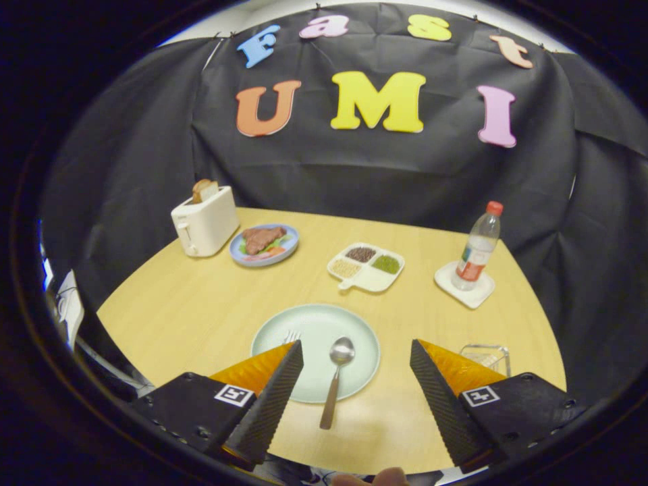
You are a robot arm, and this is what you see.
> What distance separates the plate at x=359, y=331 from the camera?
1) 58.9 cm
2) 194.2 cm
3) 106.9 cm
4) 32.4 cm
4
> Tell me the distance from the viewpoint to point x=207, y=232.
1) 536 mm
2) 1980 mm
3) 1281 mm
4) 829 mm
1
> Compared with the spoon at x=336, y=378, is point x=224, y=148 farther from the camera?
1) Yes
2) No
1
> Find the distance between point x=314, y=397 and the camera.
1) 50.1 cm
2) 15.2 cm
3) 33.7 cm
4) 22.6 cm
4
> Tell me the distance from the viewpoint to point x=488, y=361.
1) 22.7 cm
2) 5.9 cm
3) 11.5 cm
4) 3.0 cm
1
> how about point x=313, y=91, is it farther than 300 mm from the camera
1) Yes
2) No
1
